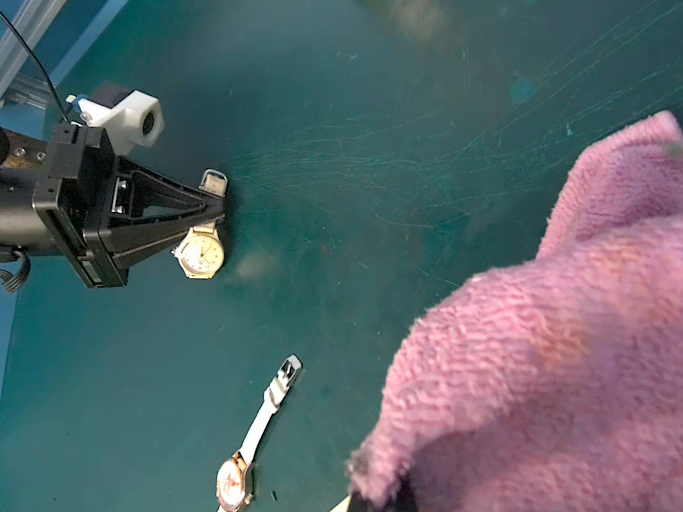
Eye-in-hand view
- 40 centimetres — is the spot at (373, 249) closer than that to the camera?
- Yes.
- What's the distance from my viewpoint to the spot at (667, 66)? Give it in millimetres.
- 167 millimetres, roughly.
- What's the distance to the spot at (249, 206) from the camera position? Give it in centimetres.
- 34.5 centimetres.
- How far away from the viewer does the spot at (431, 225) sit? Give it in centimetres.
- Depth: 22.9 centimetres.
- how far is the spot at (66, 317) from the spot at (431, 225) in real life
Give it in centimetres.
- 51.7 centimetres
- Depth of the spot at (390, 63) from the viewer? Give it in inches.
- Depth: 10.7 inches.
